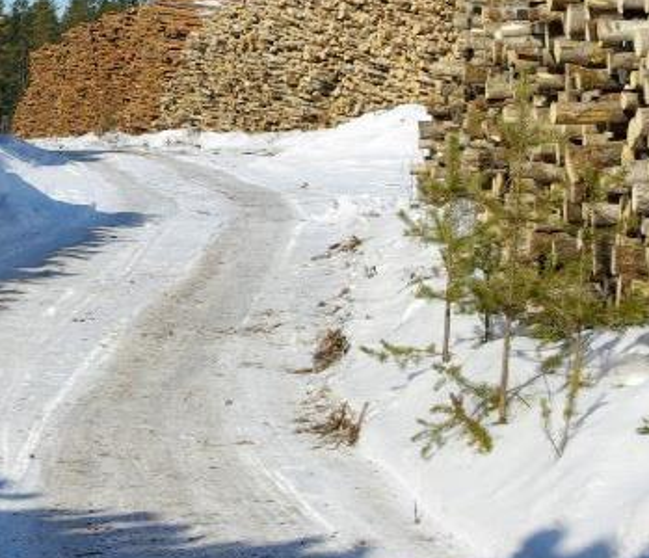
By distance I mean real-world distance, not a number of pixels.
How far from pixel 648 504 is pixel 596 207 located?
344 centimetres

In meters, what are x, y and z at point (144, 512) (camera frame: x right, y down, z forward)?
(-0.94, 1.21, 7.13)

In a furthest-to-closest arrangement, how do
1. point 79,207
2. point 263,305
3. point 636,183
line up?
point 79,207 > point 263,305 > point 636,183

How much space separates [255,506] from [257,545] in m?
0.67

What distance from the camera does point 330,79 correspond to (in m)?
35.5

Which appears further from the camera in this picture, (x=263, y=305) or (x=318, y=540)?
(x=263, y=305)

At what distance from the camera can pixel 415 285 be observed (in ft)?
41.2

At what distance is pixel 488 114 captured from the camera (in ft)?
43.8

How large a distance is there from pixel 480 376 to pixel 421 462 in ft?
3.55

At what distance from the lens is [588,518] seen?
633 cm

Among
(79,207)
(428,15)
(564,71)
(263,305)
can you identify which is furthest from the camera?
(428,15)

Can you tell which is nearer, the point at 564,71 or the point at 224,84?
the point at 564,71

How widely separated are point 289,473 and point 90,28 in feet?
141

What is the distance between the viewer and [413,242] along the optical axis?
15.1m

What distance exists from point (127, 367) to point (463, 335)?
270 cm

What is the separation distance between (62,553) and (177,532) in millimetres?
626

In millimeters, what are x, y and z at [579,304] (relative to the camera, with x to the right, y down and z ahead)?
(1434, 138, 7853)

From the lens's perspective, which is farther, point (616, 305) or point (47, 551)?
point (616, 305)

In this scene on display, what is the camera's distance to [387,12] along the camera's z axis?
3403 cm

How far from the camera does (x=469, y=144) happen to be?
14280mm

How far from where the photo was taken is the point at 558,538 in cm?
630

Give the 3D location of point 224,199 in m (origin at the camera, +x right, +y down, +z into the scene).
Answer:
(-1.68, -1.32, 22.89)

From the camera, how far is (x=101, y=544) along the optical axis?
6561 mm
